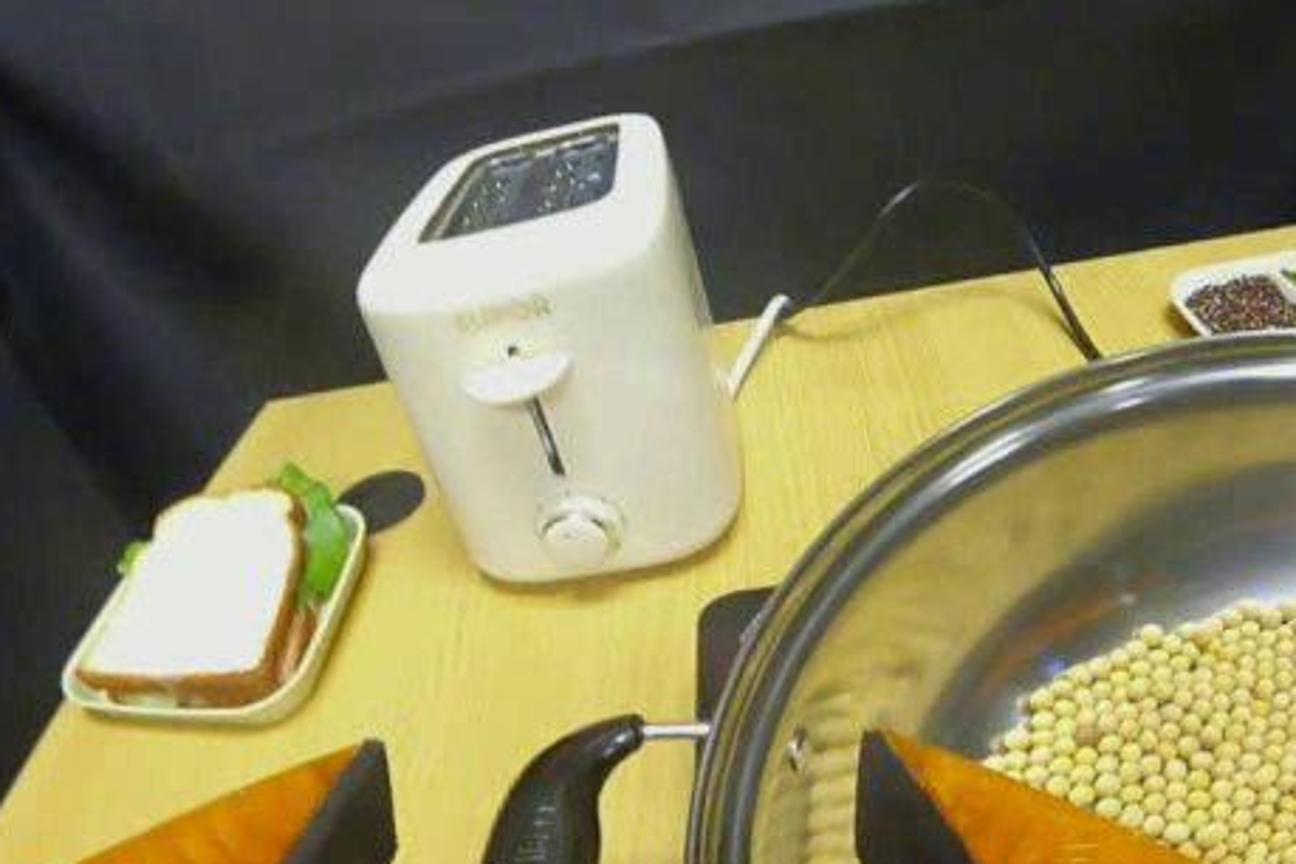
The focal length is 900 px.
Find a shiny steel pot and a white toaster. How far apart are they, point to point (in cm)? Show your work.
Shiny steel pot: pixel (1130, 506), depth ≈ 20.6 cm
White toaster: pixel (526, 286), depth ≈ 28.3 cm
Offset across the image ≈ 17.7 cm
Depth offset = 28.3 − 20.6 = 7.7 cm
Distance = √(offset across the image² + depth offset²) = √(17.7² + 7.7²) = 19.3 cm
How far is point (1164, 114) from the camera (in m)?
0.543
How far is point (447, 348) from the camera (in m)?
0.295
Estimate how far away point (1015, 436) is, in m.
0.198
